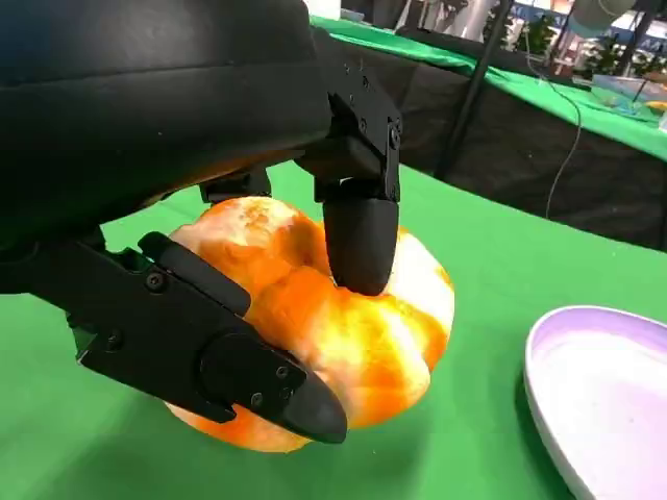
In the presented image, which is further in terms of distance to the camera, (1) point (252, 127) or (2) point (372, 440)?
(2) point (372, 440)

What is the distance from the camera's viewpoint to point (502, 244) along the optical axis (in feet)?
1.305

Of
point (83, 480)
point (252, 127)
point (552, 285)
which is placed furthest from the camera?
point (552, 285)

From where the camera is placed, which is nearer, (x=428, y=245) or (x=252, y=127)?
(x=252, y=127)

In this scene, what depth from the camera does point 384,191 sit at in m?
0.125

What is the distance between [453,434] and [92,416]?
0.529 feet

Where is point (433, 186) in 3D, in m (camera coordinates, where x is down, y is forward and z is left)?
(-0.078, 0.495, -0.113)

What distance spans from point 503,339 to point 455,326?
33 mm

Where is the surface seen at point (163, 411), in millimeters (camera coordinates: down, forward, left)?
(69, 175, 76)

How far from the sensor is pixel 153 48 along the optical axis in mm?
60

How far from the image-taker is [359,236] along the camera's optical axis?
0.123 m

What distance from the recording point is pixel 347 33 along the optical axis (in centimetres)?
93.7

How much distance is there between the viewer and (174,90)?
6.1 cm

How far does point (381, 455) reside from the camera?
0.180 meters

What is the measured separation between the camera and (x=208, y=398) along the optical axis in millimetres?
91

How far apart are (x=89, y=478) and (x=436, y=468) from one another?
0.138 m

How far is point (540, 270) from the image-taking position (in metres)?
0.366

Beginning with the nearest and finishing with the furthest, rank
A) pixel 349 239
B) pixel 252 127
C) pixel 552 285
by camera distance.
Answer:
pixel 252 127
pixel 349 239
pixel 552 285

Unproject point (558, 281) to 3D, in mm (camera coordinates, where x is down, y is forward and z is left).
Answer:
(26, 355, -191)

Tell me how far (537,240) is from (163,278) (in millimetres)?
418

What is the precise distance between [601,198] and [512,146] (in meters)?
0.215

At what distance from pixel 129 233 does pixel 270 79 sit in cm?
24.6

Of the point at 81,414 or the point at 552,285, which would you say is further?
the point at 552,285
